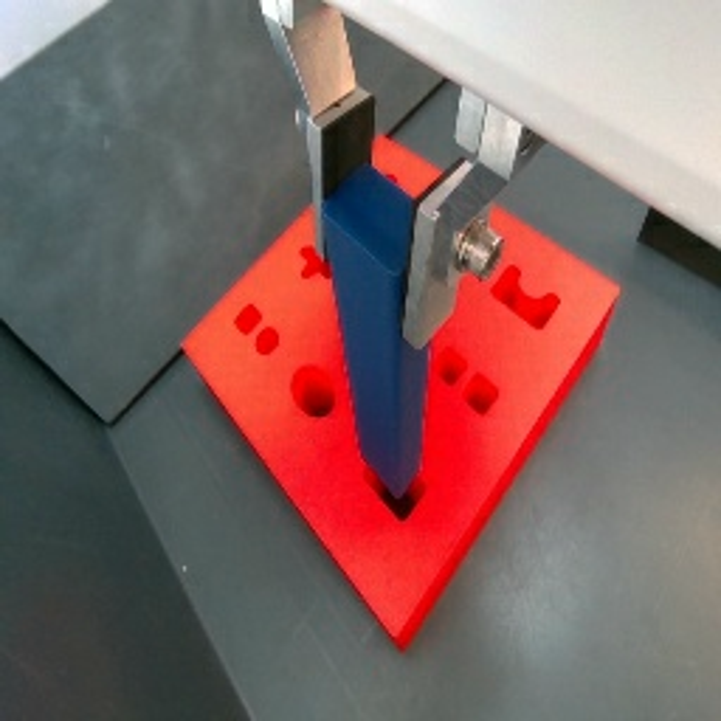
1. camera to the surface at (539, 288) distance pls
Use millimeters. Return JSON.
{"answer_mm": 308}
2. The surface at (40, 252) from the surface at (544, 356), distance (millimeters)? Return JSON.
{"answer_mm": 388}
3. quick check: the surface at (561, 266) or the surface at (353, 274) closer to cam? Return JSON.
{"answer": "surface at (353, 274)"}
